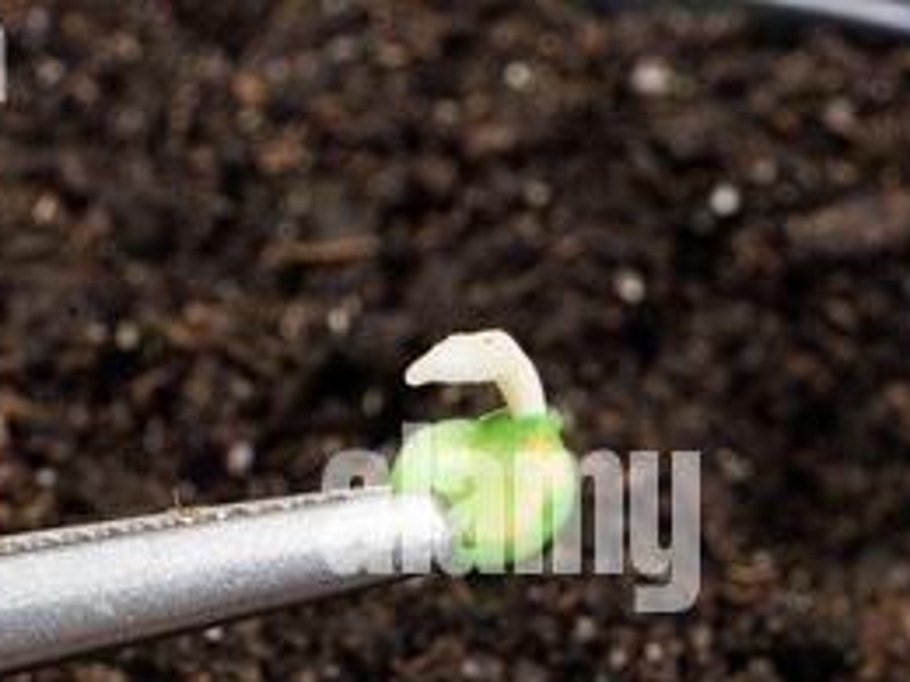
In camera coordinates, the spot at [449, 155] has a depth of twenty-two centimetres.
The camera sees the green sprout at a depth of sixteen centimetres.
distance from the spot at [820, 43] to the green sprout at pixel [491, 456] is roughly eight centimetres
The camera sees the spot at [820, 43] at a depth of twenty-three centimetres.
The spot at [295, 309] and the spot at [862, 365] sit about four centimetres from each other.
